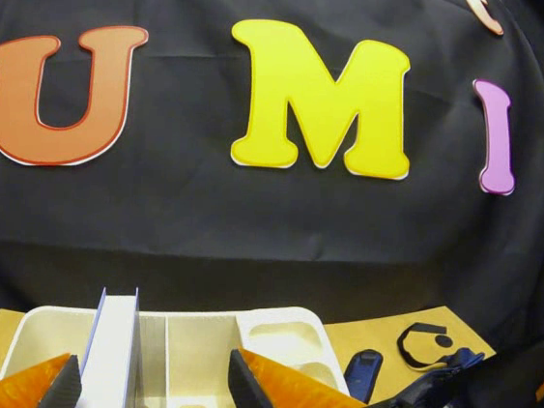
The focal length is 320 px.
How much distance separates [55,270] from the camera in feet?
1.416

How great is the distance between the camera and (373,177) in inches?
22.51

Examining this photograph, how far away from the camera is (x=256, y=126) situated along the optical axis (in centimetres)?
50.6

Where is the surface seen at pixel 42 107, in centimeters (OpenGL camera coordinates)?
(-37.9, 20.8, -40.1)

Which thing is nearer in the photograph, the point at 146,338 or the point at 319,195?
the point at 146,338

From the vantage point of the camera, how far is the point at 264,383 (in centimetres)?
11.1

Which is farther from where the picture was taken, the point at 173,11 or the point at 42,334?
the point at 173,11

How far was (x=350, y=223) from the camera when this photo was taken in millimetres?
575

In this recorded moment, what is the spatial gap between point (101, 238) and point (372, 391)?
1.824ft

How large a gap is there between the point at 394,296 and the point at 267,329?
43.3 cm

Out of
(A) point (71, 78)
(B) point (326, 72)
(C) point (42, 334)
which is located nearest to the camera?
(C) point (42, 334)

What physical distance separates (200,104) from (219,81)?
0.194ft

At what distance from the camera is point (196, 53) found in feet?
1.537

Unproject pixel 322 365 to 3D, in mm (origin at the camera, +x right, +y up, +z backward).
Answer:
(68, -186, -282)

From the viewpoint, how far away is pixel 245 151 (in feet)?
1.668

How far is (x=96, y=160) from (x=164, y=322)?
33.7 cm

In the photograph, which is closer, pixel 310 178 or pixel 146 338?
pixel 146 338

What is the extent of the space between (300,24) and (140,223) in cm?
51.4

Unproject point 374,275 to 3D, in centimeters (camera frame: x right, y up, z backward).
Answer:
(22.3, -15.6, -60.1)

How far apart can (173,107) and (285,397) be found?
49.2 centimetres

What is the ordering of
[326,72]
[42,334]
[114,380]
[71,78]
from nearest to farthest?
[114,380]
[42,334]
[71,78]
[326,72]

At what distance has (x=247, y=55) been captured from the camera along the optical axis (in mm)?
484

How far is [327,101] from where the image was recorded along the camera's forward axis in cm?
52.4
